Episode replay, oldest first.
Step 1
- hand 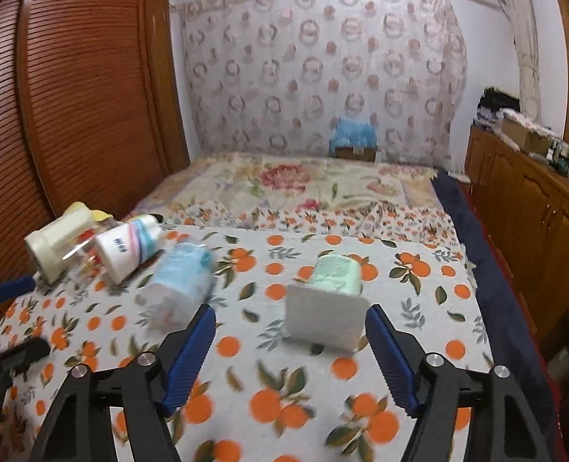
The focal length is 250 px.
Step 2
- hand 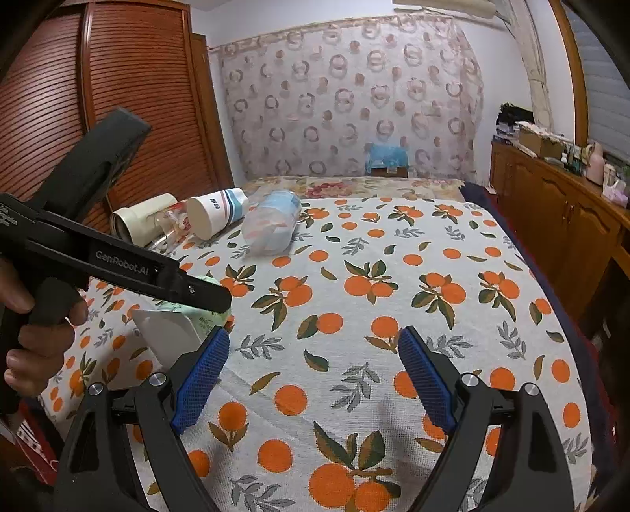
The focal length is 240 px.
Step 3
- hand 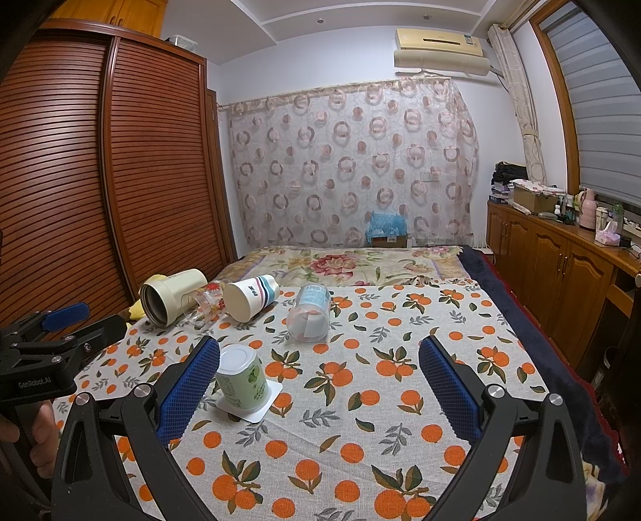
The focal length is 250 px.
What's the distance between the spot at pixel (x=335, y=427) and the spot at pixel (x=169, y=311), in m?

0.337 meters

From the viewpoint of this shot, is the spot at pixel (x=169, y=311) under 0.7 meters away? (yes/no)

yes

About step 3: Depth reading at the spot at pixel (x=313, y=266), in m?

1.355 meters

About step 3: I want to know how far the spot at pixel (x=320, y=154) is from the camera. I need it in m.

2.028 meters

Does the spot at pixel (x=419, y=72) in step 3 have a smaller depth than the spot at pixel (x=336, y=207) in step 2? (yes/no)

no

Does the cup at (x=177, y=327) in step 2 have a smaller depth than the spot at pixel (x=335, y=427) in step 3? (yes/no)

yes

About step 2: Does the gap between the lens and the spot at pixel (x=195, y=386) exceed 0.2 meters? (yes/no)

no

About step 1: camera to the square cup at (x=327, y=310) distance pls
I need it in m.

0.177 meters

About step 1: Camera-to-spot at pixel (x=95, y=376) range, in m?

0.057 meters

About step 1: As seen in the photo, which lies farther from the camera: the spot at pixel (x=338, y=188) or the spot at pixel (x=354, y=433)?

the spot at pixel (x=338, y=188)

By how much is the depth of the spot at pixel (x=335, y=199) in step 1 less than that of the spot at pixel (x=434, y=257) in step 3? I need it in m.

0.342 meters

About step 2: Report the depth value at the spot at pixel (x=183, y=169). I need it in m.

1.075 meters

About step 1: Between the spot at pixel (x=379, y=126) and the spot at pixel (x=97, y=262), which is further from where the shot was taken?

the spot at pixel (x=379, y=126)

